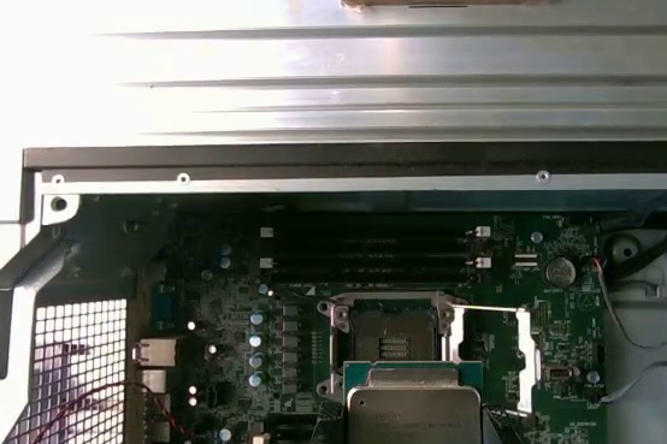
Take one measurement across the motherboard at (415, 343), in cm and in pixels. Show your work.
Real size: about 28.1 cm
Edge pixels: (179, 340), (602, 346)
Size in the image = sqrt((602 - 179)^2 + (346 - 340)^2) = 423 px
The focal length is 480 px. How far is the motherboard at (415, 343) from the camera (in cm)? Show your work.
Distance from the camera = focal length * real size / size in the image = 480 * 28.1 / 423 = 31.9 cm
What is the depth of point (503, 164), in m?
0.180
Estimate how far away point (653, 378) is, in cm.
33.2
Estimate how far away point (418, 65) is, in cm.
35.3
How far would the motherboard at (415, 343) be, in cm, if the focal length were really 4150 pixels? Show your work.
Distance from the camera = focal length * real size / size in the image = 4150 * 28.1 / 423 = 275.7 cm
